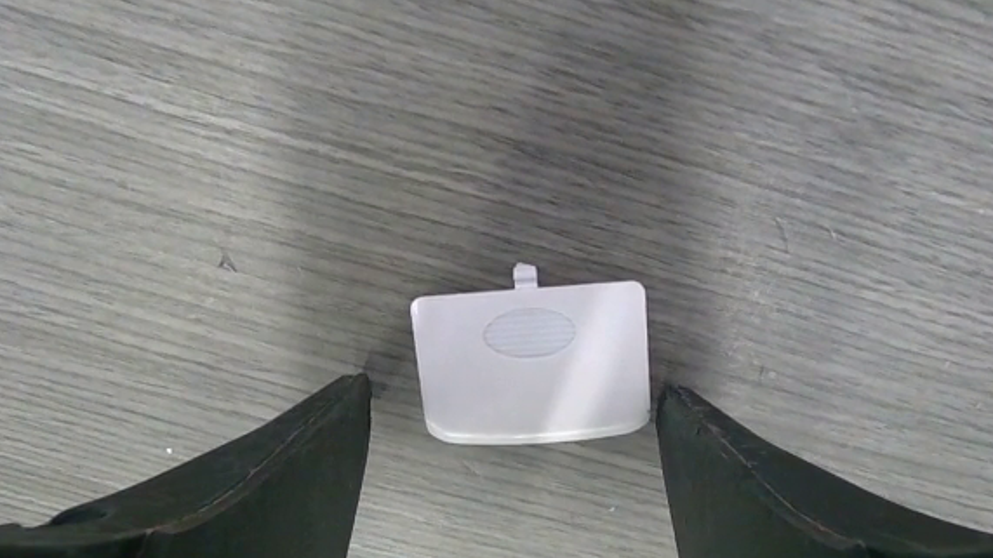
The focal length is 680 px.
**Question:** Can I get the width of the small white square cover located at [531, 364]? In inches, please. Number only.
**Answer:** 1.9

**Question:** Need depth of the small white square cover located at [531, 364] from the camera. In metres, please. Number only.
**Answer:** 0.142

